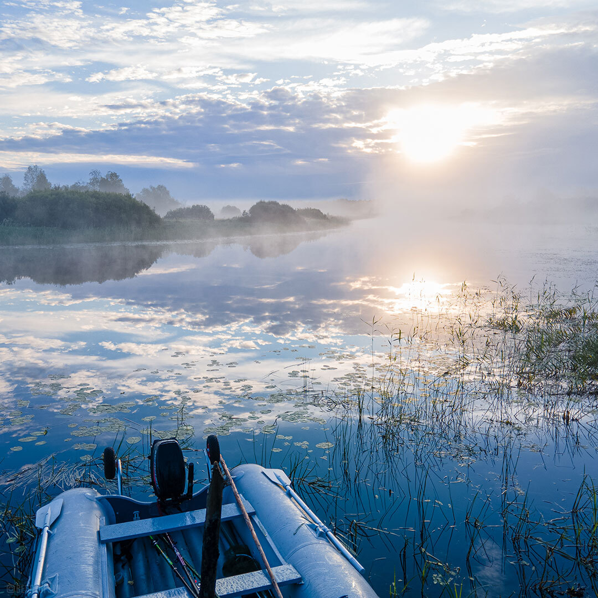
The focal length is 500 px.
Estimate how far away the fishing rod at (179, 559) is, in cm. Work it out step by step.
Edge pixels: (167, 532), (198, 591)
Real span ≈ 40.1 cm
Apparent span = √((198 - 167)² + (591 - 532)²) = 67 px
Depth = focal length × real span / apparent span = 500 × 40.1 / 67 = 299.3 cm
